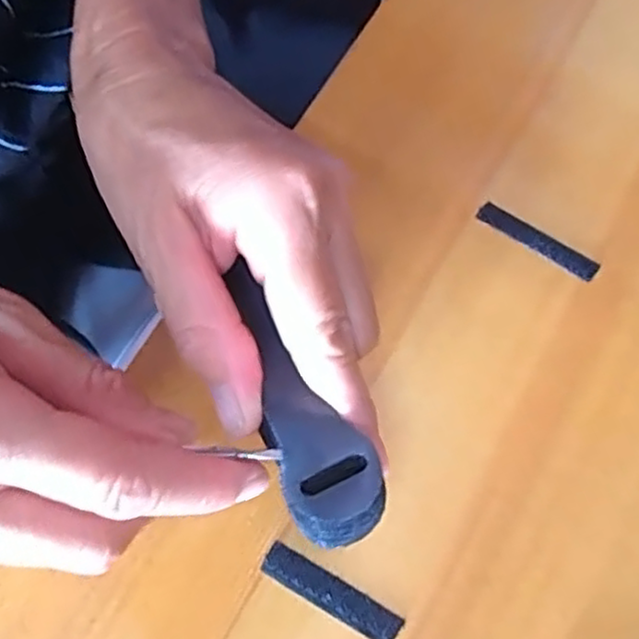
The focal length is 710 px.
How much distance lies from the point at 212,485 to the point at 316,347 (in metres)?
0.047

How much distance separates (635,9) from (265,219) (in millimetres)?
214

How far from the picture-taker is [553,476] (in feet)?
0.778

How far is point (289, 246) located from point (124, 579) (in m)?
0.115

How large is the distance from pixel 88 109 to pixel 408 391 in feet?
0.441

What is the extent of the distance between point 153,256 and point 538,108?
171 mm

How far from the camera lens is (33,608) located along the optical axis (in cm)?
20.9

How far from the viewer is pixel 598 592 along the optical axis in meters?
0.222

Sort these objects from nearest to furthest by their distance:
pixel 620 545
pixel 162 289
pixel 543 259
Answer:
pixel 162 289
pixel 620 545
pixel 543 259

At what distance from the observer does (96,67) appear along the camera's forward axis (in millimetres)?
220

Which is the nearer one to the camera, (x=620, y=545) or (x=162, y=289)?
(x=162, y=289)

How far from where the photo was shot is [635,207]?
0.901 feet

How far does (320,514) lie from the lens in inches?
7.45

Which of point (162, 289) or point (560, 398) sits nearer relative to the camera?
point (162, 289)

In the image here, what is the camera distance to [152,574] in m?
0.216

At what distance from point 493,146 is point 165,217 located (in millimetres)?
140

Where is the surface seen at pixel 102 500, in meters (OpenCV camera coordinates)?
(-0.053, 0.045, 0.170)

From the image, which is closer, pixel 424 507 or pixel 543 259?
pixel 424 507

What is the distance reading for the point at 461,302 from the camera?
0.257 meters

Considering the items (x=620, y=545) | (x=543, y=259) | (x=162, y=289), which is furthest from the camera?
(x=543, y=259)

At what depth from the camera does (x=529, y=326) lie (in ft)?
0.842

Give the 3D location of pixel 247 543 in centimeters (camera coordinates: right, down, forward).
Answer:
(-2.3, 7.2, 22.2)

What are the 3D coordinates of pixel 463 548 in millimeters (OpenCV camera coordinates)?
(46, 74, 225)
